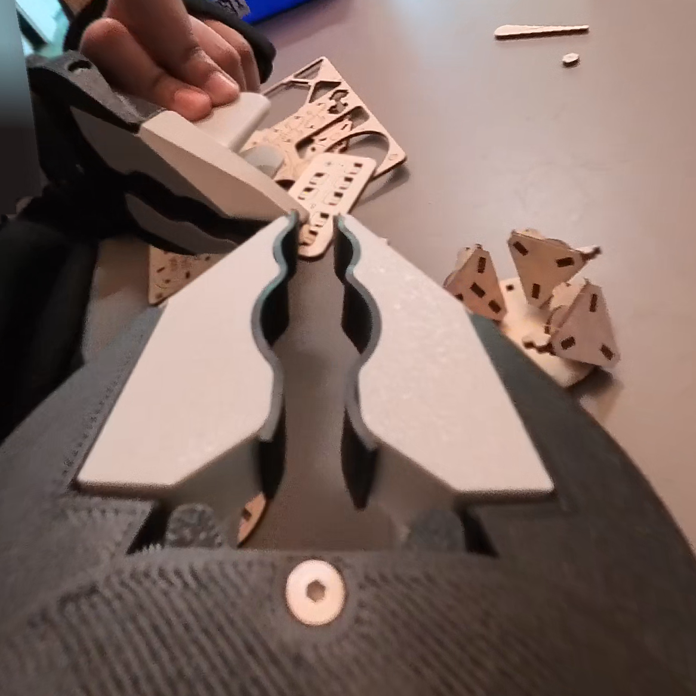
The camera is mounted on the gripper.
Q: Estimate the distance between the camera and the surface at column 115, row 111. Measure in millimetres. Return JSON.
A: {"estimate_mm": 148}
Q: what is distance of the surface at column 206, row 439 to the camera
Measure in millimetres. Return JSON.
A: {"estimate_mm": 72}
Q: Who's farther from the camera here, the surface at column 206, row 348 or the surface at column 308, row 242? Return JSON.
A: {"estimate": "surface at column 308, row 242"}
Q: The surface at column 405, row 54 vs the surface at column 179, row 171: how much deeper into the scene is the first, in millimetres? Return JSON.
A: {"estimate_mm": 186}
